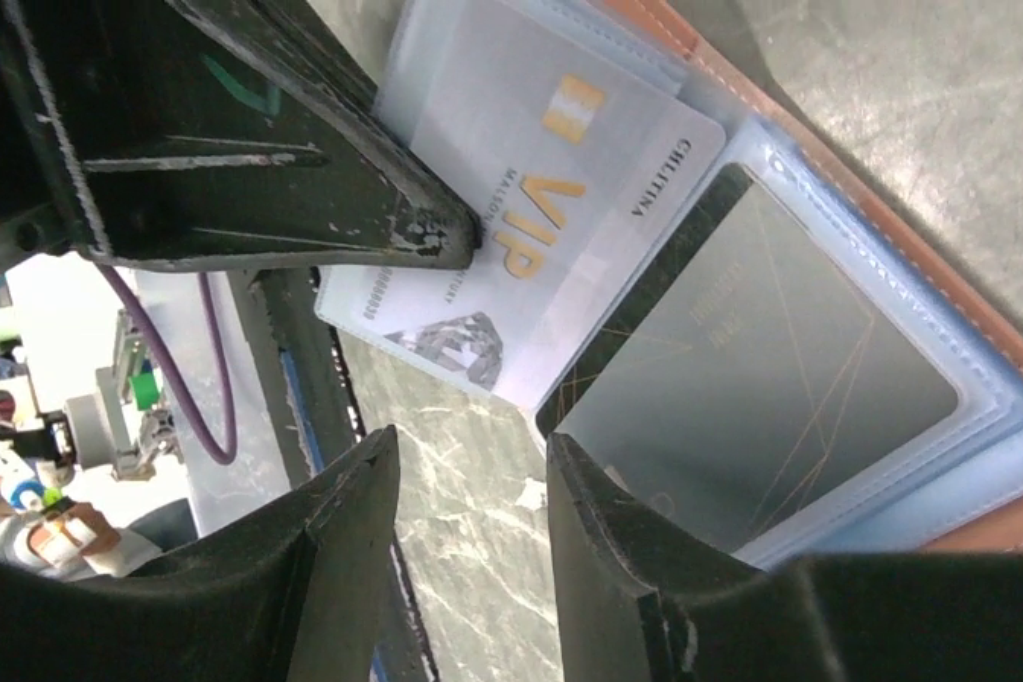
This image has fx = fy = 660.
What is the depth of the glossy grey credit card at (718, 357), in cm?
12.2
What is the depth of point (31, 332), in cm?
221.6
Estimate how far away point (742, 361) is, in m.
0.12
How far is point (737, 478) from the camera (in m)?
0.13
